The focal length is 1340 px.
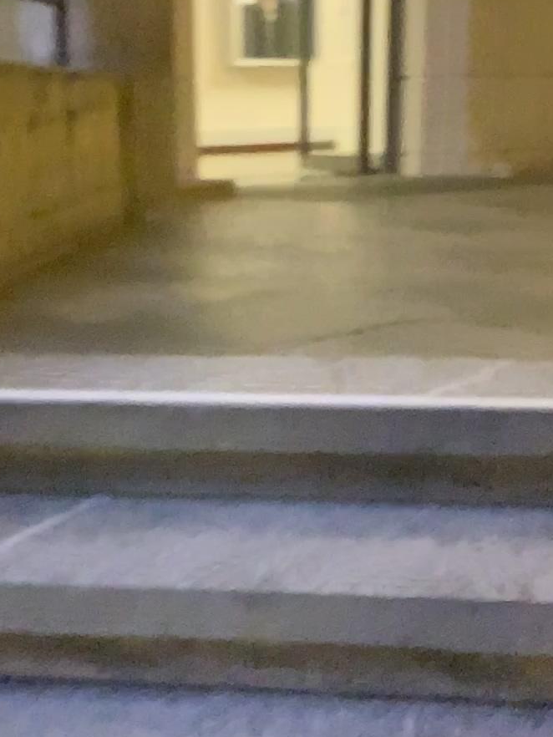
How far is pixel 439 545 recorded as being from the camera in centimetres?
176

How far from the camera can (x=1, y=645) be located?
170cm

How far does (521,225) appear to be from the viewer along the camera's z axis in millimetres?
4114

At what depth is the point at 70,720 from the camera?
1.60m

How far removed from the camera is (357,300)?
9.07 ft

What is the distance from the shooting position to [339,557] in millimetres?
1720

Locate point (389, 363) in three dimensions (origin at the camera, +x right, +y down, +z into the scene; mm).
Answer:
(175, -8, 2099)

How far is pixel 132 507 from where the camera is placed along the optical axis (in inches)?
74.4

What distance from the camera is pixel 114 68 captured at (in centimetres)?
439

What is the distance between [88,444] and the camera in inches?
76.3
